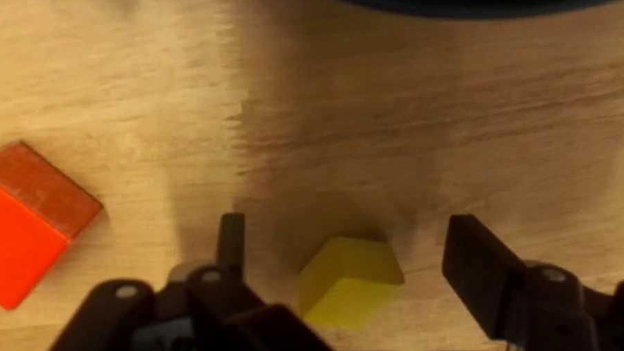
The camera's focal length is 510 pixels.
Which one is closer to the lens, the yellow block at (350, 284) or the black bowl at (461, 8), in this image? The black bowl.
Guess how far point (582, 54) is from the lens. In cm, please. 16.3 centimeters.
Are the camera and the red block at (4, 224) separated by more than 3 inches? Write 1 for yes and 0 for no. 1
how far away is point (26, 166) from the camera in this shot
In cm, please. 15.6 centimeters.
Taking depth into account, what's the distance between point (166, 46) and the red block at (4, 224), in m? 0.073 meters.
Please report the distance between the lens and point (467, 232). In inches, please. 6.1 inches.
